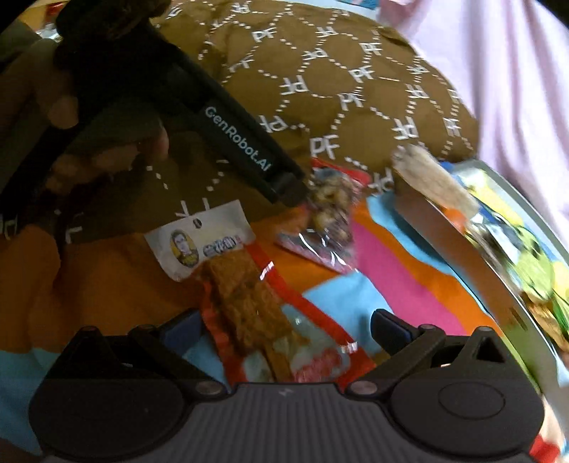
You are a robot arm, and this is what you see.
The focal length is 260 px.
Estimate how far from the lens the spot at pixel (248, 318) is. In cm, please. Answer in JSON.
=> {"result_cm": 15.4}
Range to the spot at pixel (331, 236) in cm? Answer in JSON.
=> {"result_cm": 19.5}
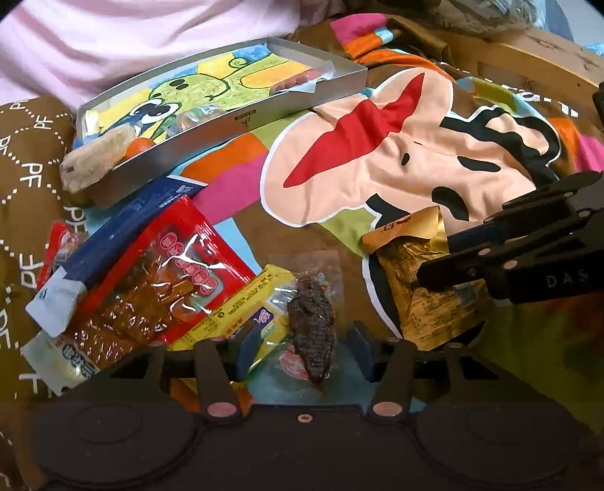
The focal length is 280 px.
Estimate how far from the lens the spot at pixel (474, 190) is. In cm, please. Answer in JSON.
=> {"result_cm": 22.9}
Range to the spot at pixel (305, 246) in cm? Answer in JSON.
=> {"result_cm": 23.1}
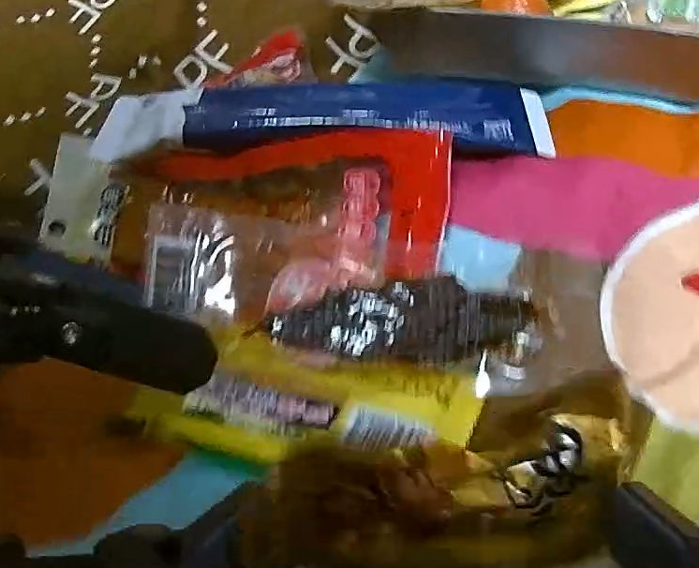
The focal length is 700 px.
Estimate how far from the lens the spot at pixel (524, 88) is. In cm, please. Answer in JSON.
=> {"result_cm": 28.1}
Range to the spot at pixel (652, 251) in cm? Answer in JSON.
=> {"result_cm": 21.5}
